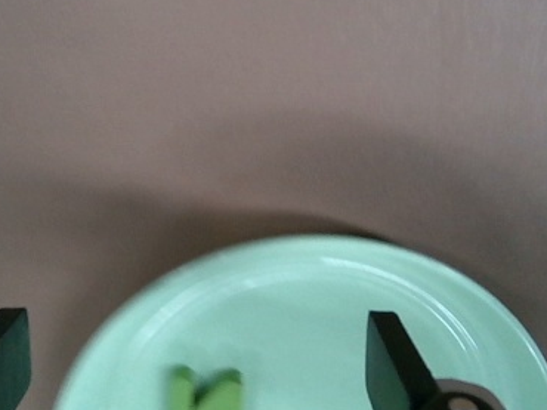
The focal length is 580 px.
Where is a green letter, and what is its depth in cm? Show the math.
Pixel: (194, 409)
Endpoints: (169, 404), (241, 409)
Apparent span = sqrt((241 - 169)^2 + (409 - 404)^2) = 72 px
True span: about 2.9 cm
Distance = focal length * true span / apparent span = 580 * 2.9 / 72 = 23.4 cm
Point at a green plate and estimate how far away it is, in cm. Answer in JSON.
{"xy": [274, 308], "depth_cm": 22.6}
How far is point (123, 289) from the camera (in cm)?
22.8
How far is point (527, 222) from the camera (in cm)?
22.5
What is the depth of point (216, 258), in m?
0.194
